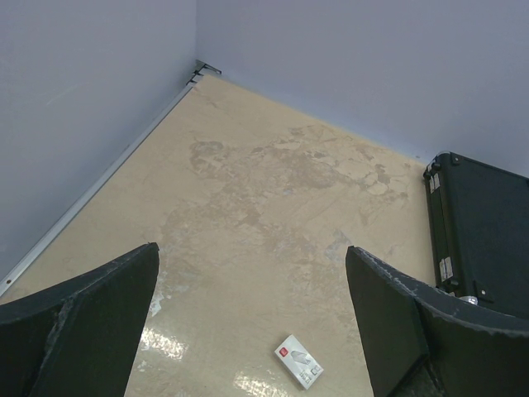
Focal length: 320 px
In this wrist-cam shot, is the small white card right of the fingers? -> yes
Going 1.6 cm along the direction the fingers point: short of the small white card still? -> yes
